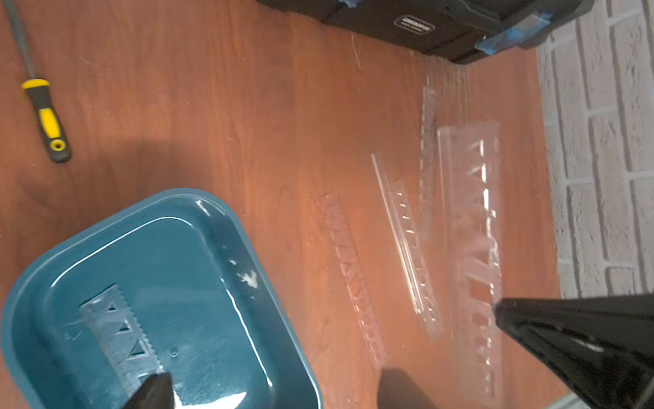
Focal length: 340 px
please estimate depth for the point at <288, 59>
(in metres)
Roughly 0.382 metres.
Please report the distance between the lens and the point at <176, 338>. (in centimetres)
29.0 centimetres.
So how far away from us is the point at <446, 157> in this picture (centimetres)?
Roughly 53.8 centimetres from the viewpoint.
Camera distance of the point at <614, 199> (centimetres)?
It's roughly 69.4 centimetres from the lens.
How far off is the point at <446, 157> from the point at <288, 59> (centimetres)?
Best guess: 28.4 centimetres.
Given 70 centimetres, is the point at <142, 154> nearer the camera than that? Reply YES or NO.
YES
